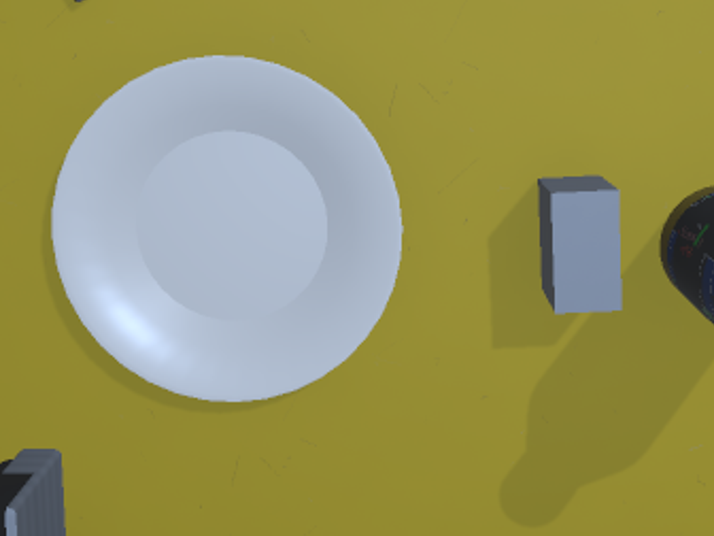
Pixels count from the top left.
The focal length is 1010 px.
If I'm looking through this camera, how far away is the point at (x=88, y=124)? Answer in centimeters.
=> roughly 47.2 cm
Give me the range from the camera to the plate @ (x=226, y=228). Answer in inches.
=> roughly 19.5 in
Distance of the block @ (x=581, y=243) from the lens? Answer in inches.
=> roughly 17.6 in
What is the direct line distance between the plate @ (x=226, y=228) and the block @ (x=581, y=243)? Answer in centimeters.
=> roughly 17.0 cm
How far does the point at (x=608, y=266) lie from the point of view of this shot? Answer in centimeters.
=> roughly 44.8 cm
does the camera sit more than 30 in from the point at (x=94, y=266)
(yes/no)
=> no
